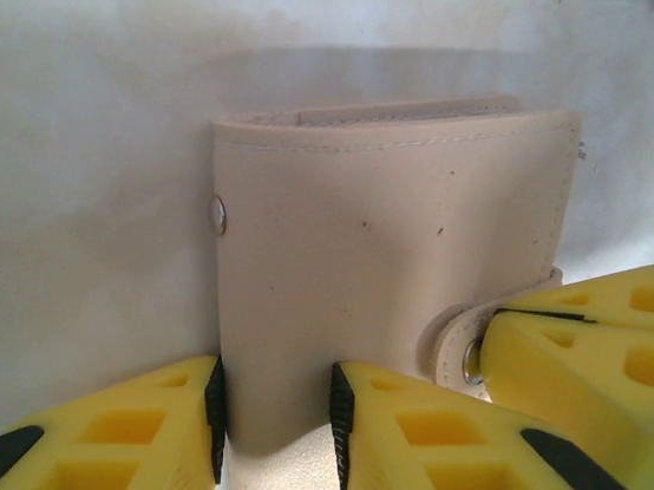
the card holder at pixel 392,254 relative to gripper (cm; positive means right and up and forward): (2, 3, 0)
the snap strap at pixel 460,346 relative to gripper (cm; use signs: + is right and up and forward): (4, 0, 1)
